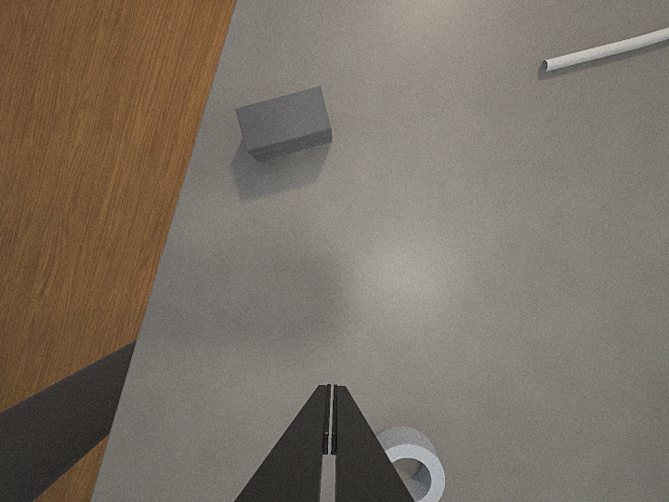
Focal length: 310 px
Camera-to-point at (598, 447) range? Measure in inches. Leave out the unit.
8.8
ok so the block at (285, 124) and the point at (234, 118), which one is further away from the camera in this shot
point at (234, 118)
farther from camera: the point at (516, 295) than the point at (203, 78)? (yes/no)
no
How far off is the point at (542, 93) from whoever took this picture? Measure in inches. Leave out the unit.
8.2
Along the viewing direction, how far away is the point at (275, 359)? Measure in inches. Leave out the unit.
8.8
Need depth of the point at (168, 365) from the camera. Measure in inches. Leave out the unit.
8.8
